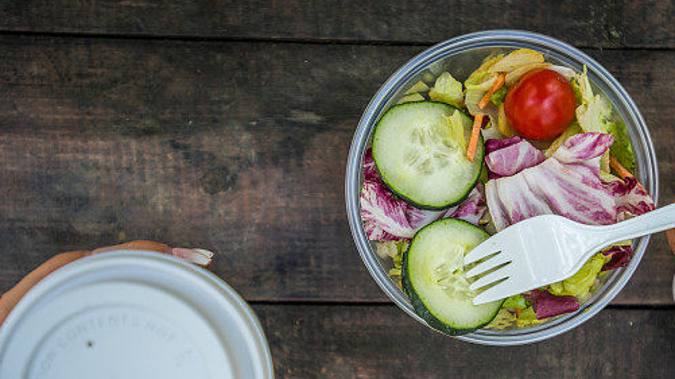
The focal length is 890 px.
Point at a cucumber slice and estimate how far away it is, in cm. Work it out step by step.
Position in the image: (445, 277)
Edges: (434, 221), (456, 335)
Span in pixels = sqrt((456 - 434)**2 + (335 - 221)**2) = 116 px
True span ~ 4.8 cm
Depth = focal length * true span / span in pixels = 890 * 4.8 / 116 = 36.8 cm
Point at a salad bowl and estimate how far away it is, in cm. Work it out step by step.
Position in the image: (464, 65)
Edges: (437, 46), (580, 324)
Span in pixels = sqrt((580 - 437)**2 + (324 - 46)**2) = 313 px
True span ~ 14.4 cm
Depth = focal length * true span / span in pixels = 890 * 14.4 / 313 = 40.9 cm
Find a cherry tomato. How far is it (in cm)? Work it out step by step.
Position in the image: (540, 105)
Edges: (516, 132), (565, 78)
Span in pixels = sqrt((565 - 516)**2 + (132 - 78)**2) = 73 px
True span ~ 3.0 cm
Depth = focal length * true span / span in pixels = 890 * 3.0 / 73 = 36.6 cm
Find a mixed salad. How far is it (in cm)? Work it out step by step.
Position in the image: (495, 181)
Edges: (384, 259), (611, 103)
Span in pixels = sqrt((611 - 384)**2 + (259 - 103)**2) = 275 px
True span ~ 11.6 cm
Depth = focal length * true span / span in pixels = 890 * 11.6 / 275 = 37.5 cm
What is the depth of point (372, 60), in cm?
45.5
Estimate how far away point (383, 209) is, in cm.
39.2
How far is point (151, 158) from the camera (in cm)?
45.2
